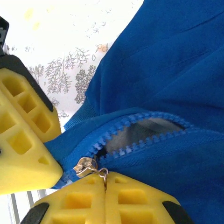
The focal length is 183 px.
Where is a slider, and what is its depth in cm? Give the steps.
Location: (88, 166)
Edges: (76, 165), (107, 174)
Size in pixels = sqrt((107 - 76)^2 + (174 - 165)^2) = 32 px
Real size ≈ 1.6 cm
Depth = focal length * real size / size in pixels = 183 * 1.6 / 32 = 9.2 cm
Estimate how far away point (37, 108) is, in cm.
10.2
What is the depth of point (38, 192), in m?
0.226
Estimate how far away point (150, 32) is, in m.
0.148
